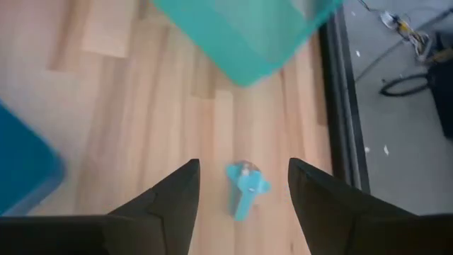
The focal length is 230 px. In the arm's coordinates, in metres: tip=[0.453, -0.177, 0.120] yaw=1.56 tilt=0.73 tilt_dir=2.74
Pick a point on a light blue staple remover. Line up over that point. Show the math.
Light blue staple remover: at (250, 185)
Going straight down, the gripper lands at: (192, 183)
Gap right in the image ≈ 0.045 m
Gap up in the image ≈ -0.002 m
Image right, in the arm's axes = (cos(yaw), sin(yaw)) = (cos(1.56), sin(1.56)) = (0.011, 1.000)
Image up, in the arm's axes = (-sin(yaw), cos(yaw)) = (-1.000, 0.011)
Move = gap right × image right + gap up × image up = 0.045 × (0.011, 1.000) + (-0.002) × (-1.000, 0.011) = (0.002, 0.045) m
New position = tip + move = (0.453, -0.177) + (0.002, 0.045) = (0.455, -0.132) m
Distance to move = √(0.002² + 0.045²) = 0.045 m
Lined up to begin with (within 0.02 m)? 0.045 ≥ 0.02, so no
